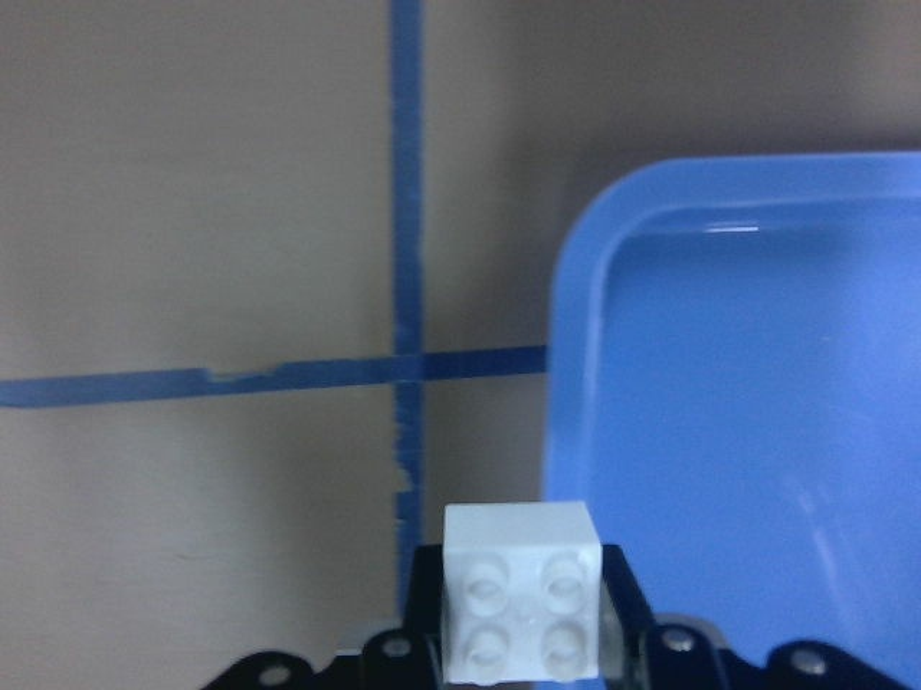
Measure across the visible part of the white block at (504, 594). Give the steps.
True size ≈ 3.0 cm
Edge pixels: (446, 594), (597, 594)
Apparent size = 597 - 446 = 151 px
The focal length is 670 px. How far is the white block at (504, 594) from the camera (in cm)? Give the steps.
Depth = focal length × true size / apparent size = 670 × 3.0 / 151 = 13.3 cm
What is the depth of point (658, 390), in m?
0.239
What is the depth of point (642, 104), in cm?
21.4
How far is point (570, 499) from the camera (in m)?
0.214
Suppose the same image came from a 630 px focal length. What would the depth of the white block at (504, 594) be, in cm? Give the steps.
Depth = focal length × true size / apparent size = 630 × 3.0 / 151 = 12.5 cm
